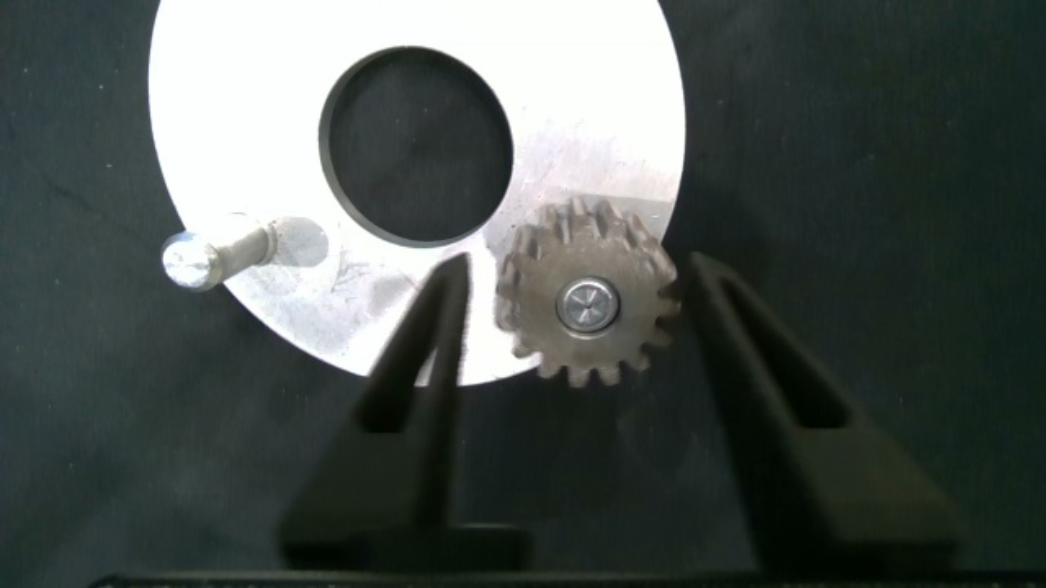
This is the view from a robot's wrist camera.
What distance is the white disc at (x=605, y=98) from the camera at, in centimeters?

13

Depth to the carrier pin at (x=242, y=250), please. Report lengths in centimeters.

14

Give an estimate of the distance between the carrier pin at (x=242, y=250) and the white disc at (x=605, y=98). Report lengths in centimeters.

10

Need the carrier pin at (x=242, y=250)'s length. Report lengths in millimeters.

29

